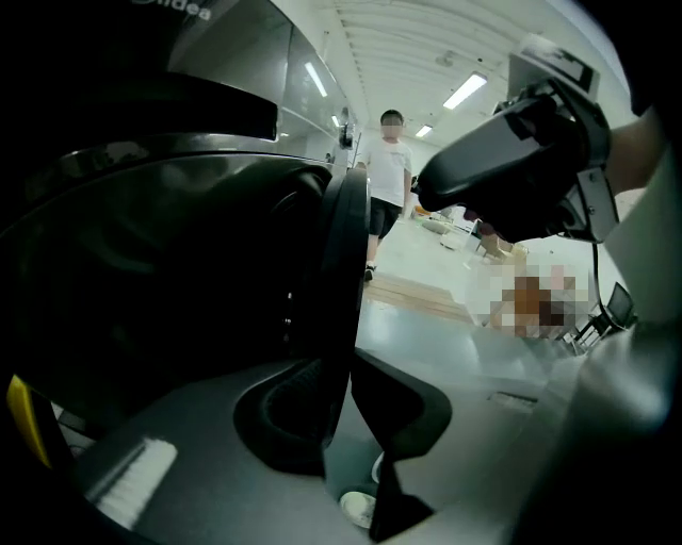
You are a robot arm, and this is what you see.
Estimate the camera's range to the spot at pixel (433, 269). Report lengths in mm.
Depth: 2027 mm.
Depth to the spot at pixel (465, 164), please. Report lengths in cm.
7.6 cm from the camera.
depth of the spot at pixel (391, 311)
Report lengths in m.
It's about 1.036 m away.
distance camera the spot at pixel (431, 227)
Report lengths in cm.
Maybe 389.5 cm.
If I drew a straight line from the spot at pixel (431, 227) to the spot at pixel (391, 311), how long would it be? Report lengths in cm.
It comes to 383.5 cm.
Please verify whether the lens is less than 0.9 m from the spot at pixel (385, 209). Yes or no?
no
